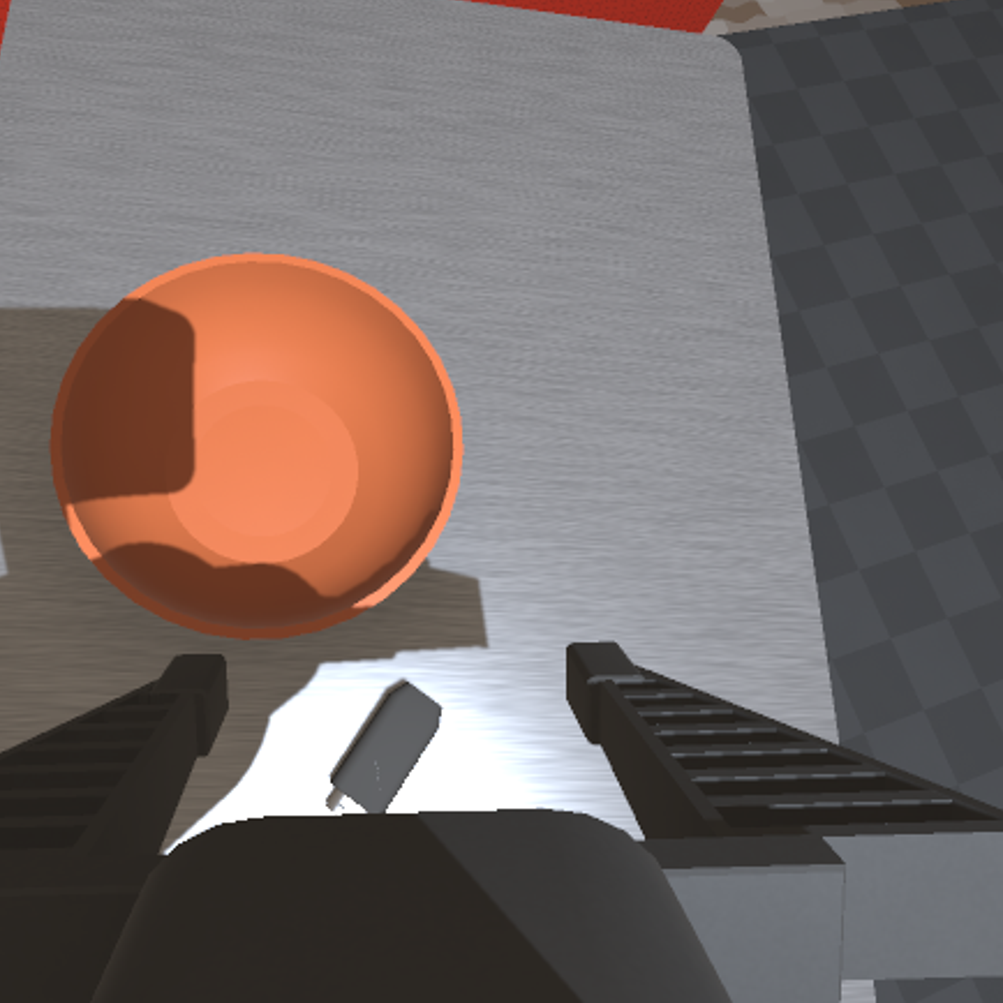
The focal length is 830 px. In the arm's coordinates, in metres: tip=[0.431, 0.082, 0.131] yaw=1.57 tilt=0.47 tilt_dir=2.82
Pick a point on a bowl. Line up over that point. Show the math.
Bowl: at (255, 447)
Going straight down, the gripper lands at: (338, 698)
Error right in the image: about -0.028 m
Error up in the image: about 0.082 m
Image right, in the arm's axes = (cos(yaw), sin(yaw)) = (cos(1.57), sin(1.57)) = (0.001, 1.000)
Image up, in the arm's axes = (-sin(yaw), cos(yaw)) = (-1.000, 0.001)
Move = error right * image right + error up * image up = -0.028 * (0.001, 1.000) + 0.082 * (-1.000, 0.001) = (-0.082, -0.028) m
Target = tip + move = (0.431, 0.082) + (-0.082, -0.028) = (0.349, 0.054) m
Distance to move = sqrt((-0.082)^2 + (-0.028)^2) = 0.087 m
Lined up before the move (within 0.02 m)? 0.087 >= 0.02, so no
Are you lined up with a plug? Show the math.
Plug: at (384, 752)
Going straight down, the gripper lands at: (338, 698)
Error right in the image: about 0.013 m
Error up in the image: about -0.017 m
Image right, in the arm's axes = (cos(yaw), sin(yaw)) = (cos(1.57), sin(1.57)) = (0.001, 1.000)
Image up, in the arm's axes = (-sin(yaw), cos(yaw)) = (-1.000, 0.001)
Move = error right * image right + error up * image up = 0.013 * (0.001, 1.000) + (-0.017) * (-1.000, 0.001) = (0.017, 0.013) m
Target = tip + move = (0.431, 0.082) + (0.017, 0.013) = (0.448, 0.095) m
Distance to move = sqrt(0.017^2 + 0.013^2) = 0.021 m
Lined up (within 0.02 m)? 0.021 >= 0.02, so no
